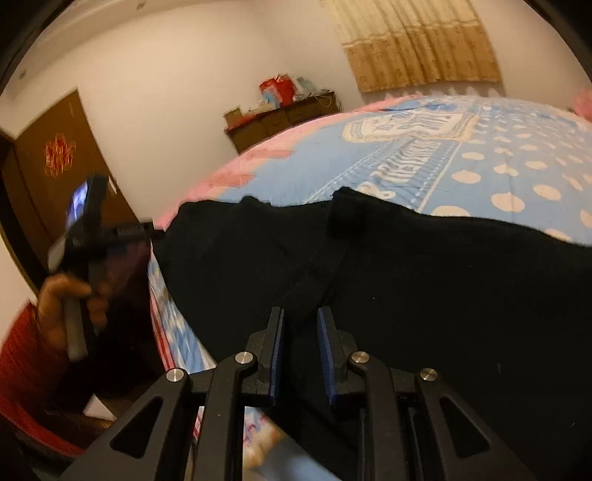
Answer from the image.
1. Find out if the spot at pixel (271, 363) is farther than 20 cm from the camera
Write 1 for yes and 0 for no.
0
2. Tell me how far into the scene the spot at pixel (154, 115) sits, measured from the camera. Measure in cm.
I'd say 157.8 cm.
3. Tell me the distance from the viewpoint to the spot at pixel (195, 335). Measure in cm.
The camera is 18.5 cm from the spot at pixel (195, 335).
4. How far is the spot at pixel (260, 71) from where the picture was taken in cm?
About 205.4 cm from the camera.
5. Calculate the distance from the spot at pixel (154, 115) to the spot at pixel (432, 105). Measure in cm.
It's about 230.9 cm.
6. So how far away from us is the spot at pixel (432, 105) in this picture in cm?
The depth is 53.3 cm.
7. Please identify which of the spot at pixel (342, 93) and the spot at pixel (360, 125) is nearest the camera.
The nearer one is the spot at pixel (360, 125).
